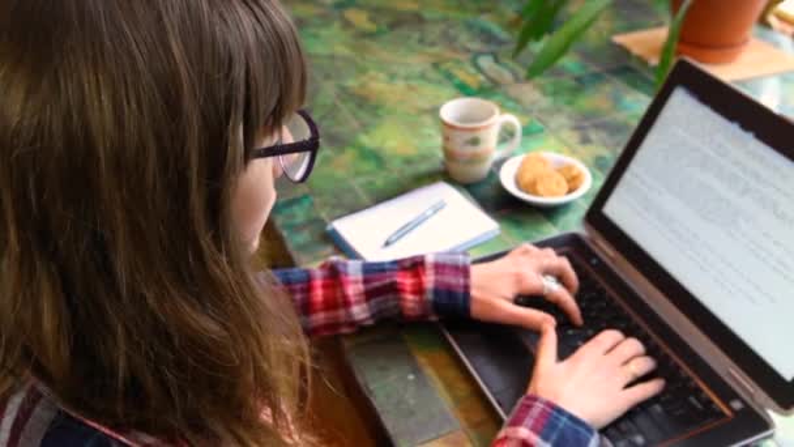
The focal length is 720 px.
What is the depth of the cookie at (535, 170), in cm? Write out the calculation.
Edge pixels: (542, 154), (520, 189)
Physical size ≈ 5.4 cm
Size in pixels = √((542 − 520)² + (189 − 154)²) = 41 px
Distance = focal length × physical size / size in pixels = 720 × 5.4 / 41 = 94.8 cm
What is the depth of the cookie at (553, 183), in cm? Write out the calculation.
Edge pixels: (532, 186), (568, 186)
Physical size ≈ 4.6 cm
Size in pixels = 568 − 532 = 36 px
Distance = focal length × physical size / size in pixels = 720 × 4.6 / 36 = 92.0 cm
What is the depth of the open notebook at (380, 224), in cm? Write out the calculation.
Edge pixels: (341, 250), (480, 207)
Physical size ≈ 18.2 cm
Size in pixels = √((480 − 341)² + (250 − 207)²) = 145 px
Distance = focal length × physical size / size in pixels = 720 × 18.2 / 145 = 90.4 cm
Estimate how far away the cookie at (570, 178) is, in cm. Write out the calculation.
Edge pixels: (565, 164), (576, 190)
Physical size ≈ 3.6 cm
Size in pixels = √((576 − 565)² + (190 − 164)²) = 28 px
Distance = focal length × physical size / size in pixels = 720 × 3.6 / 28 = 92.6 cm
